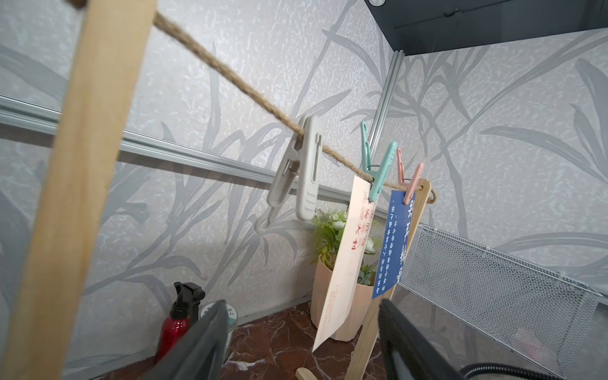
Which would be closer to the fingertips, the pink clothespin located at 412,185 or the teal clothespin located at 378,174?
The teal clothespin

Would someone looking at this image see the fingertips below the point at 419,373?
No

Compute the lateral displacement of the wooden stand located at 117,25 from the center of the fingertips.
Left 1.9 inches

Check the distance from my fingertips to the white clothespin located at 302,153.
Approximately 2.9 inches

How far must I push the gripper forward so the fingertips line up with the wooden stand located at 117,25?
Approximately 0.2 inches

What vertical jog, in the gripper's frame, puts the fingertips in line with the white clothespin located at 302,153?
Up 2.0 inches

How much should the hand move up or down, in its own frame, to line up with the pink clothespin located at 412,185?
Down 1.7 inches

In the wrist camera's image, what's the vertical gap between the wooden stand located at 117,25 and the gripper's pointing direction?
Up 3.9 inches

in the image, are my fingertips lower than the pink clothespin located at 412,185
Yes

